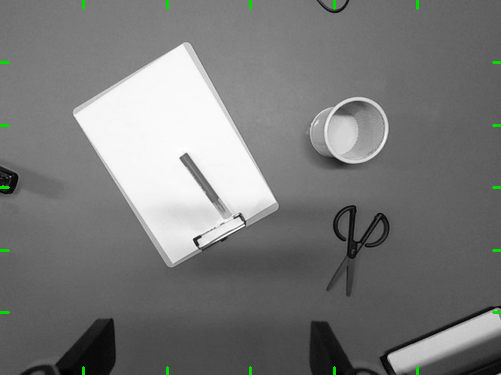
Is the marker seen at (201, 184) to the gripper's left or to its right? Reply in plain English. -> My answer: left.
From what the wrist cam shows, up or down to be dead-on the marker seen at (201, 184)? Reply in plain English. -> Should be up.
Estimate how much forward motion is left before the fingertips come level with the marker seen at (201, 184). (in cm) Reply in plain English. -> 39.8 centimetres.
